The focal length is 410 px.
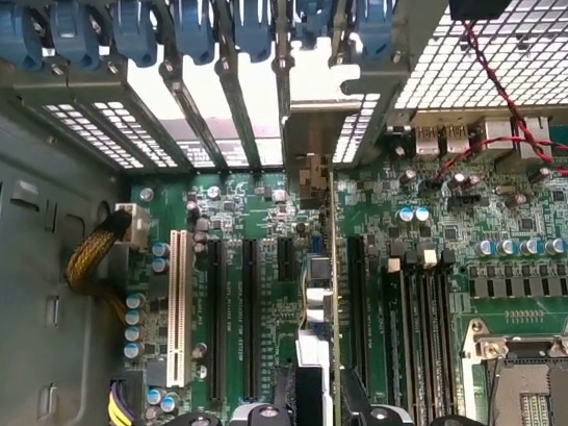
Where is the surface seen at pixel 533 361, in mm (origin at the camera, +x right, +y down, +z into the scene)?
(139, 83, 225)

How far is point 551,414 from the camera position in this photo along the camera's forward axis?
0.722ft

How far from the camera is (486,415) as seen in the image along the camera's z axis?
22.1cm

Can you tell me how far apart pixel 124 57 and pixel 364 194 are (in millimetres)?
154

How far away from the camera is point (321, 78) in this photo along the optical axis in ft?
0.498

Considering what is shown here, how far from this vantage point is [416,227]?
245 millimetres

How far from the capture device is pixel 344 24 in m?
0.147

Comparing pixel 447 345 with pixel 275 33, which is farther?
pixel 447 345

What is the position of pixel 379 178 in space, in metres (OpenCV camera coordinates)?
(0.058, -0.021, 0.252)

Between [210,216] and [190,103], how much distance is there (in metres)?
0.094

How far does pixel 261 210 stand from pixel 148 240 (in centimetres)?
7.1

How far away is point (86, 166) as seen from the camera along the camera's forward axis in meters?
0.216

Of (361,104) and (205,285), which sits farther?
(205,285)

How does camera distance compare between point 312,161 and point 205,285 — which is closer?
point 312,161

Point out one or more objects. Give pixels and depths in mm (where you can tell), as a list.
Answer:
- green motherboard [262,210]: 249 mm
- gpu [315,316]
- silver bracket [310,129]: 184 mm

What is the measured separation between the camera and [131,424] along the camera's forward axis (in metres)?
0.187

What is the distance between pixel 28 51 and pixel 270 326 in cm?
17.3

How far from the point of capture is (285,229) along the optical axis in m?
0.247
